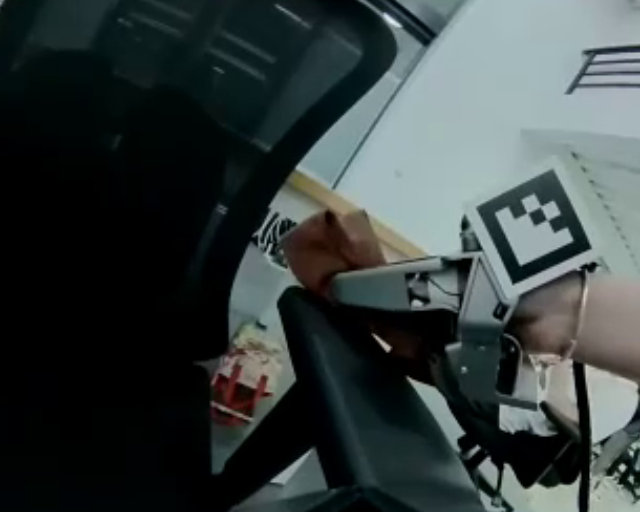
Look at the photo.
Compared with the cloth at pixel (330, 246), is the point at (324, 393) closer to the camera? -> yes
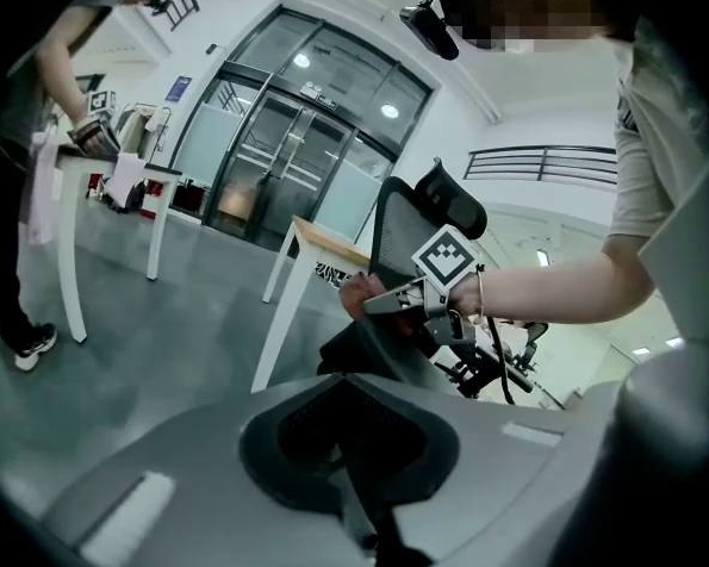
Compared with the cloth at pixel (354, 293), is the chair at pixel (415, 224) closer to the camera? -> no
